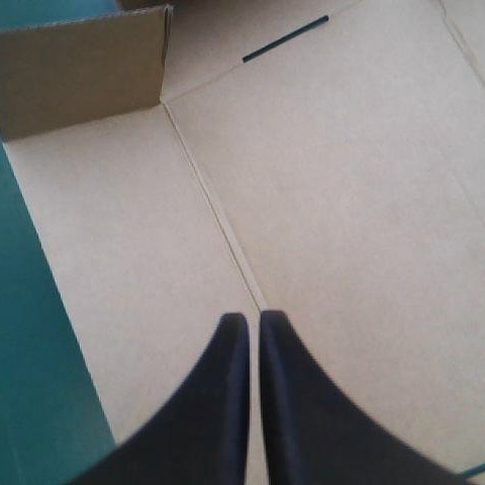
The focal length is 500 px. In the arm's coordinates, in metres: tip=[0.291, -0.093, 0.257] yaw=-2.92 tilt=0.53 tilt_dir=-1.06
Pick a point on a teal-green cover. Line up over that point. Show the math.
Teal-green cover: at (17, 418)
Where the gripper would land: (303, 311)
Gap right in the image: about -0.185 m
Gap up in the image: about -0.064 m
Image right, in the arm's axes = (cos(yaw), sin(yaw)) = (cos(-2.92), sin(-2.92)) = (-0.976, -0.220)
Image up, in the arm's axes = (-sin(yaw), cos(yaw)) = (0.220, -0.976)
Move = gap right * image right + gap up * image up = -0.185 * (-0.976, -0.220) + (-0.064) * (0.220, -0.976) = (0.166, 0.103) m
Target = tip + move = (0.291, -0.093) + (0.166, 0.103) = (0.457, 0.010) m
Distance to move = sqrt(0.166^2 + 0.103^2) = 0.195 m
Lined up already (within 0.02 m)? 0.195 >= 0.02, so no
